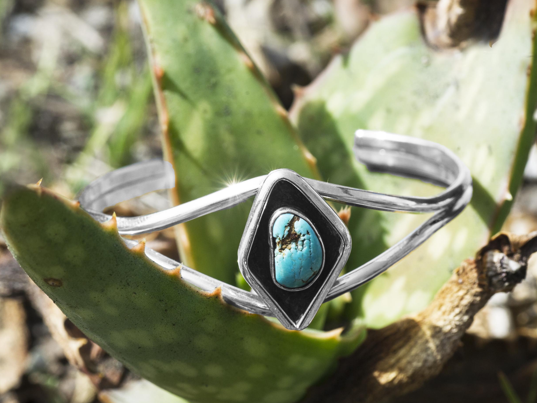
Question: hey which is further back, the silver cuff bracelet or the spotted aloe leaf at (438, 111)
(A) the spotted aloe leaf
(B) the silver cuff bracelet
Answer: A

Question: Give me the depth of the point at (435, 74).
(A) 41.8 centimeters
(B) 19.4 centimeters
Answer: B

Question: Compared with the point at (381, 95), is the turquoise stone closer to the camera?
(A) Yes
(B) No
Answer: A

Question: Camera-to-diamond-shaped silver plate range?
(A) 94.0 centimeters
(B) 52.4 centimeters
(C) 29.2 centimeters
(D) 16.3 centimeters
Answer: D

